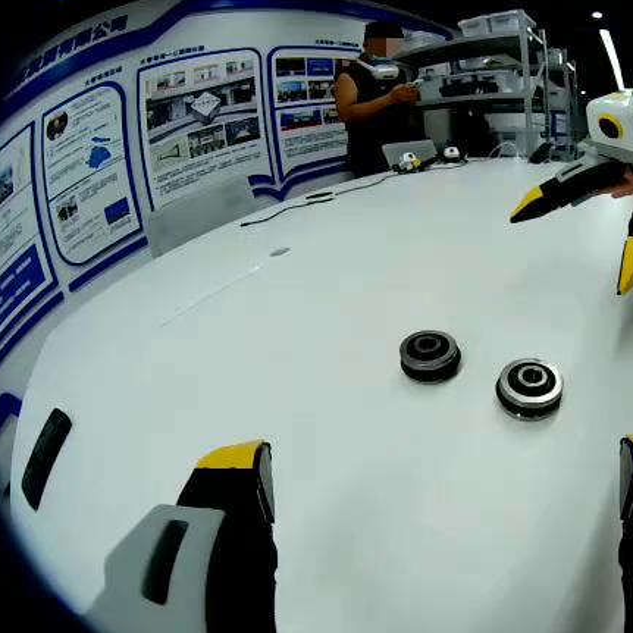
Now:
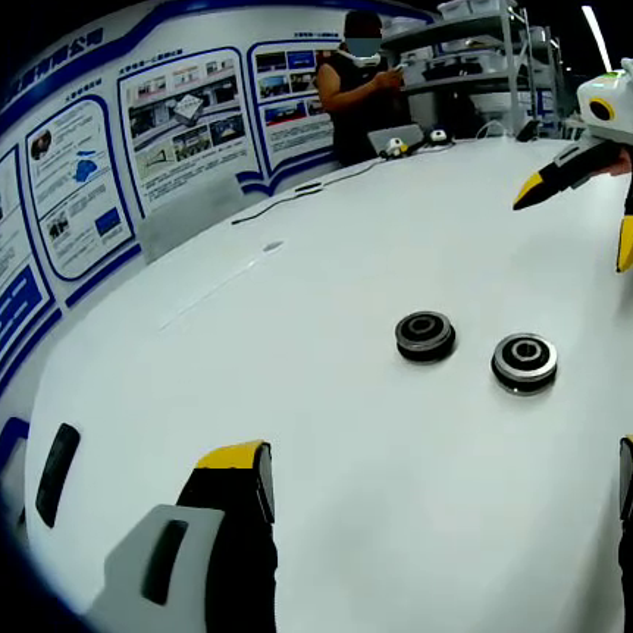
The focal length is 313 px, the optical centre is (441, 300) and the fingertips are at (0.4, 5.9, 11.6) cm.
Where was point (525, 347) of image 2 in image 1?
[531, 373]
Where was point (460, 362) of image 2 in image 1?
[464, 383]
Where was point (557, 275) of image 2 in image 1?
[561, 299]
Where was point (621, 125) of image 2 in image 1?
[630, 144]
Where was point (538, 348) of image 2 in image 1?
[544, 374]
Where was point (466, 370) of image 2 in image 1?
[470, 392]
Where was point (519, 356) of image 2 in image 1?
[524, 381]
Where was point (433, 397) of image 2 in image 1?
[437, 416]
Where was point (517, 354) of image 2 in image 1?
[523, 380]
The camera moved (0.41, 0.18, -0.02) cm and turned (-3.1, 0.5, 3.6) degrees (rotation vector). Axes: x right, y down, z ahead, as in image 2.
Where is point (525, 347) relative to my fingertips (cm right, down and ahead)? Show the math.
Match in image 1: (531, 373)
Lens distortion: small
Without the rotation = (531, 373) rotated by (3.1, -0.5, -3.6) degrees = (531, 350)
Parallax in x = 531 - 525 = 6 px, too small to triangulate
Estimated depth ~ 19.7 cm
Right of the camera ~ 5.5 cm
Down from the camera ~ 3.1 cm
Offset = (right, down, depth) - fingertips = (5.5, 3.1, 19.7) - (0.4, 5.9, 11.6) = (5.1, -2.8, 8.1) cm
Is that point where the fingertips would close? no
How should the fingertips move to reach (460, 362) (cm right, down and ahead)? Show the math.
Match in image 1: (464, 383)
Lens distortion: small
Without the rotation = (464, 383) rotated by (3.1, -0.5, -3.6) degrees = (466, 364)
Parallax in x = 466 - 460 = 6 px, too small to triangulate
Estimated depth ~ 21.9 cm
Right of the camera = (x - centre x) * depth / focal length = (460 - 441) * 21.9 / 313 = 1.3 cm
Down from the camera = (y - centre y) * depth / focal length = (362 - 300) * 21.9 / 313 = 4.3 cm
Offset = (right, down, depth) - fingertips = (1.3, 4.3, 21.9) - (0.4, 5.9, 11.6) = (0.9, -1.6, 10.3) cm
Is that point where the fingertips would close? no
